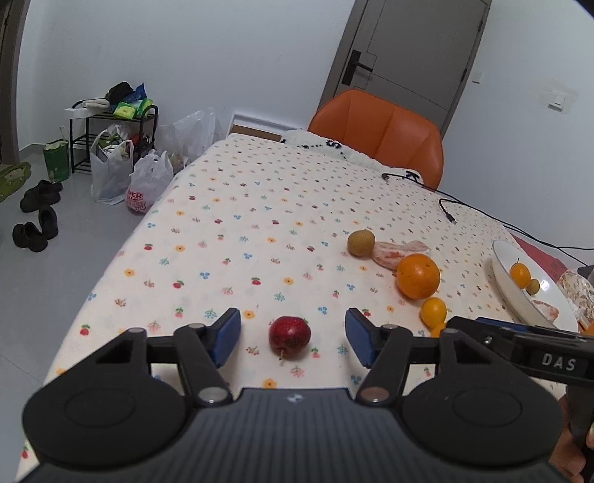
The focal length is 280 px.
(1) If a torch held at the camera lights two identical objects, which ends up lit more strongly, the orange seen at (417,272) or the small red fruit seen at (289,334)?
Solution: The small red fruit.
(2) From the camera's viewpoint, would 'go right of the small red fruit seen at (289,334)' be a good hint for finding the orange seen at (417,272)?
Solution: Yes.
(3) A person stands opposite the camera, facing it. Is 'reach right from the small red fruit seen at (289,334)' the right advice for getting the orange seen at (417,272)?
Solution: No.
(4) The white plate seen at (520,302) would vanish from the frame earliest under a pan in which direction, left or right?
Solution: Left.
